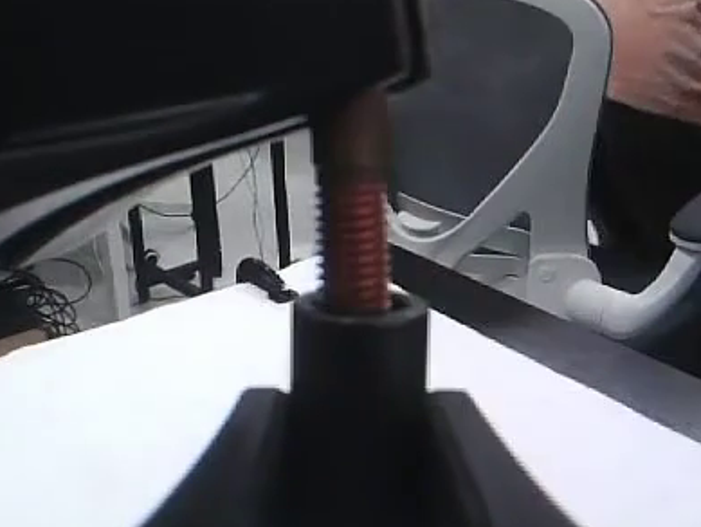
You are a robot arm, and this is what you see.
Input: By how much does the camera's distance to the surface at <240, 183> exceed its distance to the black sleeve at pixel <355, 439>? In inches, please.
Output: Roughly 119.5 in
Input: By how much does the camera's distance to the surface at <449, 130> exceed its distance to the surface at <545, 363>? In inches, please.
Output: Roughly 20.7 in
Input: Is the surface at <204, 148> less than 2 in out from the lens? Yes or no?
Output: No
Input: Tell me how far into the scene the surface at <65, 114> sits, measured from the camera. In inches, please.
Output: Roughly 4.0 in
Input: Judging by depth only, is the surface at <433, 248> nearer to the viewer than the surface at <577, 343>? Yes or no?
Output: No
